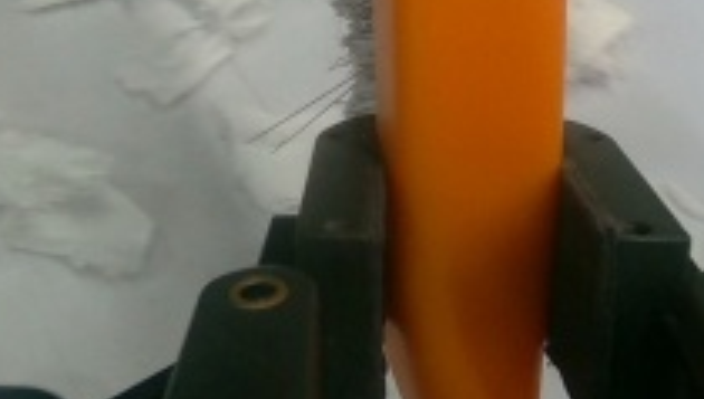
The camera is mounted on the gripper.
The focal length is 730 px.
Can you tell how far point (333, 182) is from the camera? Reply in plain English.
In camera coordinates, point (333, 182) has a depth of 8.7 centimetres.

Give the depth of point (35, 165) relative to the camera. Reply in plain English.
The z-distance from the camera to point (35, 165) is 23.9 centimetres.

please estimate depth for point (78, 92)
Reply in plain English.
In camera coordinates, point (78, 92) has a depth of 25.3 centimetres.

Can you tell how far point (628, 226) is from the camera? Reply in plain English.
Measured from the camera, point (628, 226) is 7.5 centimetres away.

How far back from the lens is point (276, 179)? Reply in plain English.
Looking through the camera, point (276, 179) is about 24.1 centimetres away.

